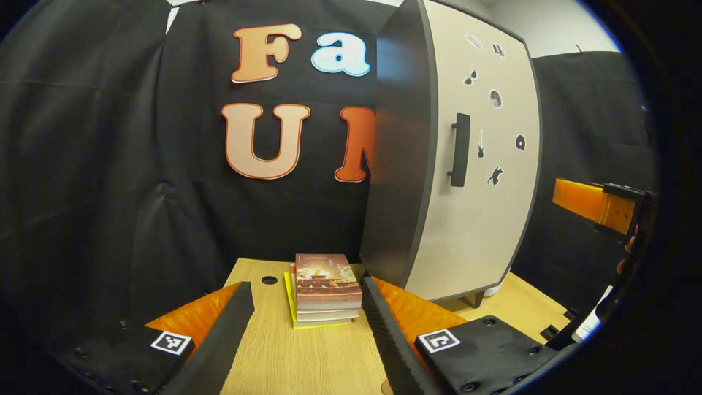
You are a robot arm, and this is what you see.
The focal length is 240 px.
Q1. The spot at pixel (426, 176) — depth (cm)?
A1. 42.4 cm

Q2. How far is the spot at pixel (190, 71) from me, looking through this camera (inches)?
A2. 24.5 in

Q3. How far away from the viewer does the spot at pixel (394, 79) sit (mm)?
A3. 542 mm

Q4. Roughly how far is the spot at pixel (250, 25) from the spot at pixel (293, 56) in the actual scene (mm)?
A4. 273 mm

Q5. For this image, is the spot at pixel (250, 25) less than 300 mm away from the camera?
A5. no

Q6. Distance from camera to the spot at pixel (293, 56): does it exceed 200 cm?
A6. no

